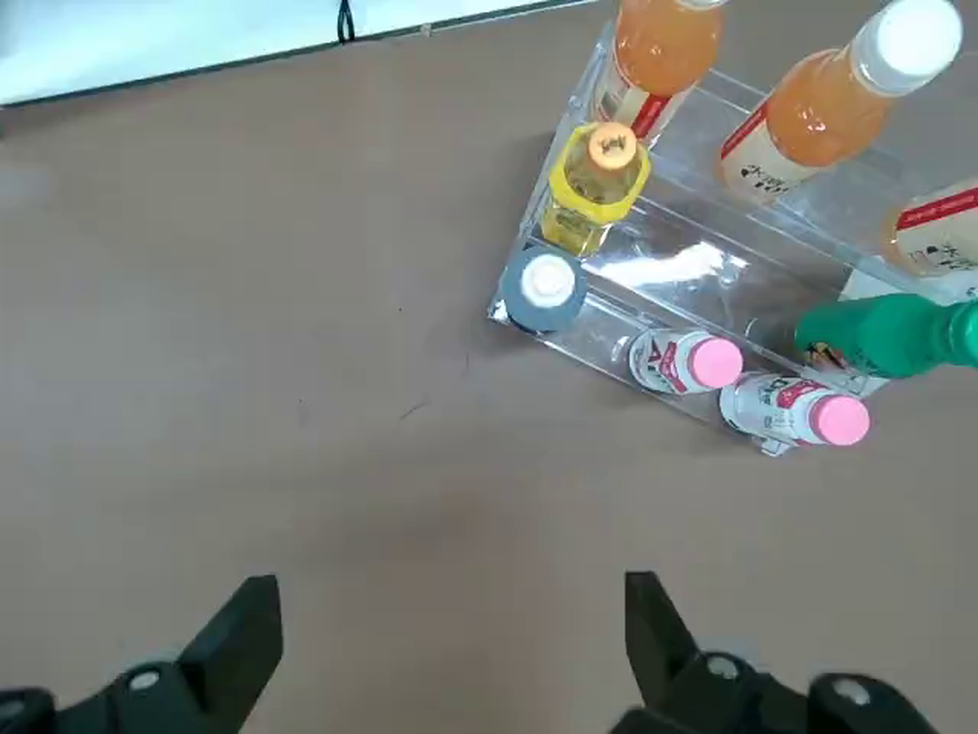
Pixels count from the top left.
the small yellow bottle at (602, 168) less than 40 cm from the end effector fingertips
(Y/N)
Y.

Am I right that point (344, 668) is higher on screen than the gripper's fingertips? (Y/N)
N.

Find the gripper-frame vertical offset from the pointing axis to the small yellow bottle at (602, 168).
Up by 15.0 cm.

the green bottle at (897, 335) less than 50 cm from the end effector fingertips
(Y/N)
Y.

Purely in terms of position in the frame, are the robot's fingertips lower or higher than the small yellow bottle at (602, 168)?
Lower.

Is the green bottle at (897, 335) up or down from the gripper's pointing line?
Up.

